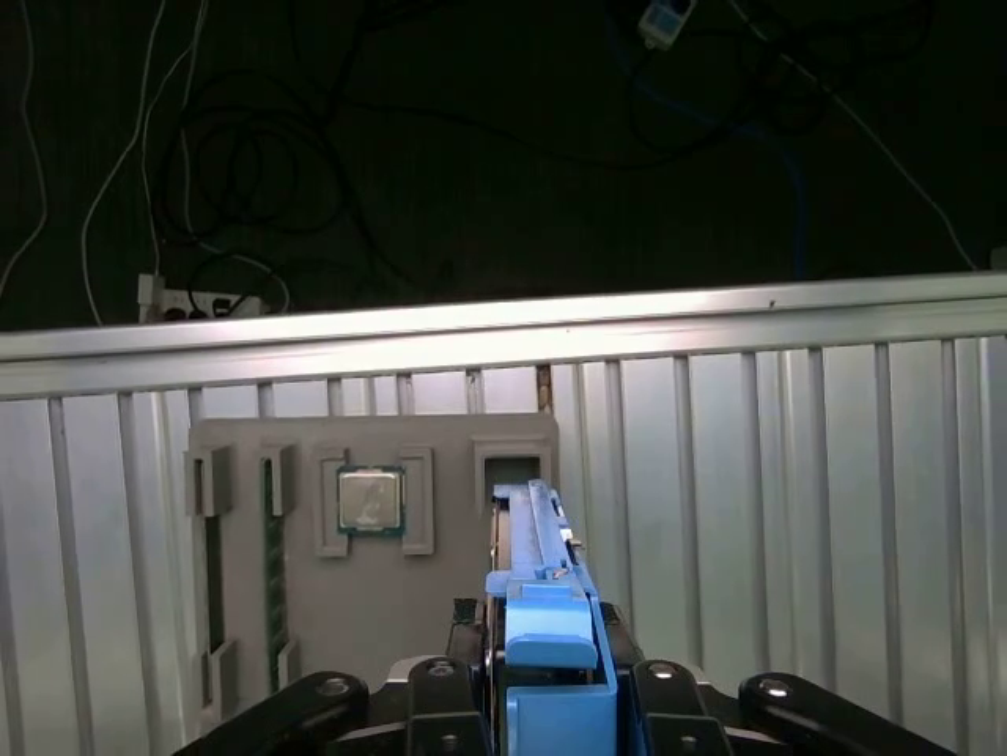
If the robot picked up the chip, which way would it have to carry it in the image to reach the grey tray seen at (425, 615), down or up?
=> down
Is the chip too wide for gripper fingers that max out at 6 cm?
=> Nope.
